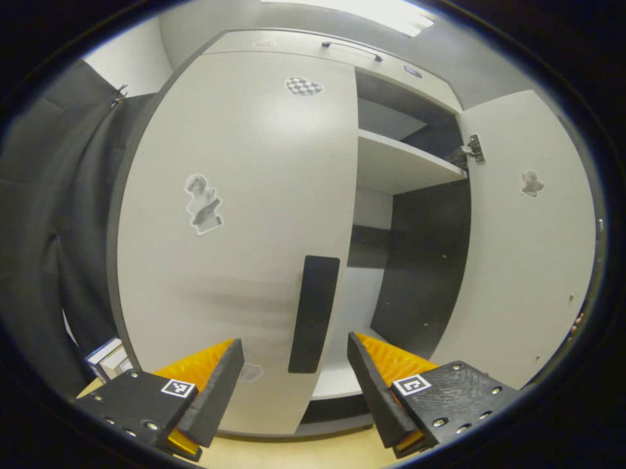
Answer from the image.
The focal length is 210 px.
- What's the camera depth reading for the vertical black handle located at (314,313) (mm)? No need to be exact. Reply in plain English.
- Approximately 176 millimetres.
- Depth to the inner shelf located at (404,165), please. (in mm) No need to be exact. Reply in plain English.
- It's 333 millimetres away.
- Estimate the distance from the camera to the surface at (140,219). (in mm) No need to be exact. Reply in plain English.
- Roughly 164 millimetres from the viewpoint.
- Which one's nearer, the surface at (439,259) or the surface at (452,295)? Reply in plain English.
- That's the surface at (452,295).
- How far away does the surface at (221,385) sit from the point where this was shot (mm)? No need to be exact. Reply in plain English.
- Somewhere near 77 millimetres.
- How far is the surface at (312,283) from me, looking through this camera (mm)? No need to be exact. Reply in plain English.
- About 175 millimetres.
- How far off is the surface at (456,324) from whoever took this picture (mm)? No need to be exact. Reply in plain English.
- Depth: 271 millimetres.
